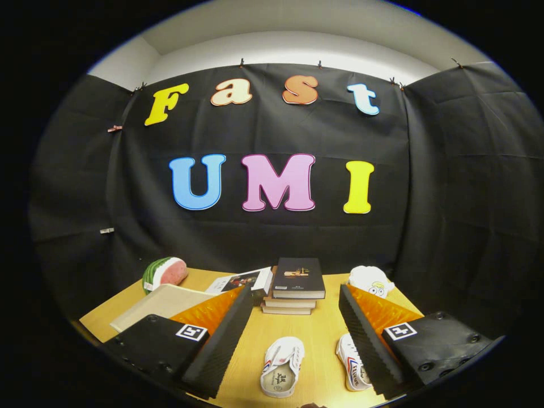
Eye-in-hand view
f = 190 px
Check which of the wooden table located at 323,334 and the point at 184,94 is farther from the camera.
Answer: The point at 184,94
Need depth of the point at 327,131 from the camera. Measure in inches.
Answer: 35 in
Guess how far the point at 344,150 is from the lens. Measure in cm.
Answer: 89 cm
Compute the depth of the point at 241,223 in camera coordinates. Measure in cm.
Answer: 92 cm
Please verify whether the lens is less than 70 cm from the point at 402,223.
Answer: No
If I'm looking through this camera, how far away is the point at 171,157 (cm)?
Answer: 89 cm
